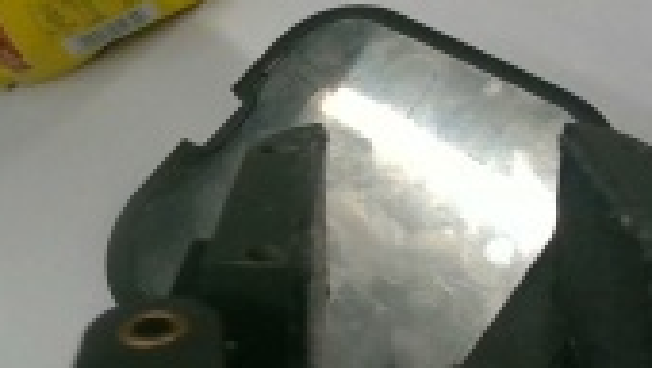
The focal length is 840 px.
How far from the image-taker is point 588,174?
91 millimetres

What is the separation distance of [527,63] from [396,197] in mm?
126

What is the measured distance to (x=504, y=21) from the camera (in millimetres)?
262

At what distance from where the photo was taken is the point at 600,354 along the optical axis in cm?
8.7

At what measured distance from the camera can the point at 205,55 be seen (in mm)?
297

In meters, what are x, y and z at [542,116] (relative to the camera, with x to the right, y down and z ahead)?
(0.036, -0.011, 0.135)

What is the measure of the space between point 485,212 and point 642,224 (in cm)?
5.5

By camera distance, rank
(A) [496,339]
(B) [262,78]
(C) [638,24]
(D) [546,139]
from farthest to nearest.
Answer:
(C) [638,24] > (B) [262,78] > (D) [546,139] > (A) [496,339]

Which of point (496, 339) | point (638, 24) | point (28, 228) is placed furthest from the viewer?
point (28, 228)

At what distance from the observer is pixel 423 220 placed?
138 mm

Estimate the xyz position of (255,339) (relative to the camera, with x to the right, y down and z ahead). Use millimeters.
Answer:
(-6, 14, 77)

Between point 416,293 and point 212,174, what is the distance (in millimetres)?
45

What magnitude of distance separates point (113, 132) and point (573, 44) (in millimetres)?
156

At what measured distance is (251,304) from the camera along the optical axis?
76 millimetres

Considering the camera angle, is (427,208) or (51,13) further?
(51,13)

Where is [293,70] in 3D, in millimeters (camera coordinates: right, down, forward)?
(-6, -22, 163)

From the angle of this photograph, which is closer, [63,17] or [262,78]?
[262,78]

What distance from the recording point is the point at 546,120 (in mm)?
134

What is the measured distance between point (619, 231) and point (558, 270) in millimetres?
23

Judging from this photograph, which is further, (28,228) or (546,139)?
(28,228)

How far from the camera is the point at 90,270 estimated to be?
0.263 m

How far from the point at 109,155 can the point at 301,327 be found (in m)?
0.222

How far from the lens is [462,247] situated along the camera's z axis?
0.134 meters
